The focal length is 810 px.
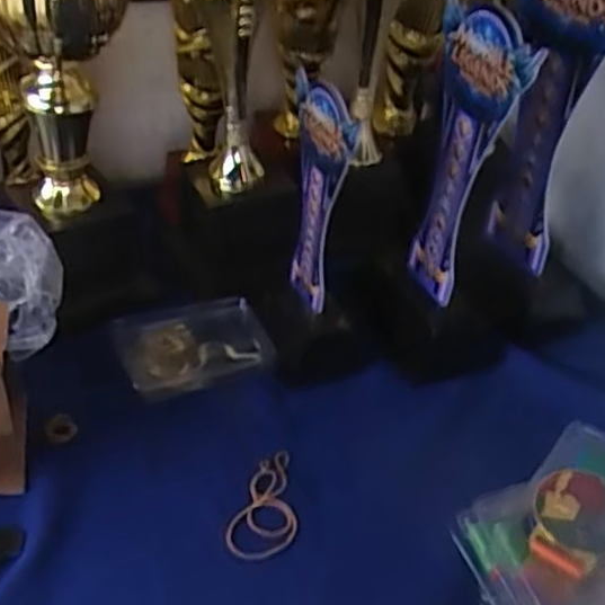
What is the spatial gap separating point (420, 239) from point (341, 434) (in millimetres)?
162

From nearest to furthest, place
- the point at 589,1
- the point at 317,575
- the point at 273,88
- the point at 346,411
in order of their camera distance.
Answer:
the point at 317,575
the point at 589,1
the point at 346,411
the point at 273,88

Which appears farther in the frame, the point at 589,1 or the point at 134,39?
the point at 134,39

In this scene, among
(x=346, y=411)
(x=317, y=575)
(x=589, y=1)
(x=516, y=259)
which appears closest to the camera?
(x=317, y=575)

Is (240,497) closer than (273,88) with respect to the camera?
Yes

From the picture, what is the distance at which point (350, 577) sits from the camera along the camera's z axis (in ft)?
1.48

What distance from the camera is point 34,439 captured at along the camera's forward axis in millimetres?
511

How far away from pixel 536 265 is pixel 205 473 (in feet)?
1.01

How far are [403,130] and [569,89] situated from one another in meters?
0.26

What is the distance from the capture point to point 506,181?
63.2cm

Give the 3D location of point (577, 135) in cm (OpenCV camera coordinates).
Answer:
(23.2, -14.1, 67.5)

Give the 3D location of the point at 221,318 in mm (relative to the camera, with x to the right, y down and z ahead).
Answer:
(-63, 12, 634)

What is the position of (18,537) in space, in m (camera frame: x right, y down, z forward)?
(-0.160, 0.133, 0.463)

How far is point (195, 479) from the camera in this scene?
508 millimetres

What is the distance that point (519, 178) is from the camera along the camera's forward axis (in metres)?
0.62

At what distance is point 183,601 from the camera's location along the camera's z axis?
0.45 meters

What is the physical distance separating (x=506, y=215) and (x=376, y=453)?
0.788 ft

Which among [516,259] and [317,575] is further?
[516,259]

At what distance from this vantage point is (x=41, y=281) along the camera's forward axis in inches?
19.92

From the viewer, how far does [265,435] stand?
540 millimetres

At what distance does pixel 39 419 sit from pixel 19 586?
0.11 metres

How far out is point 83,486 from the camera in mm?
505

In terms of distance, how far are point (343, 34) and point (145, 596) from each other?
48.0 cm
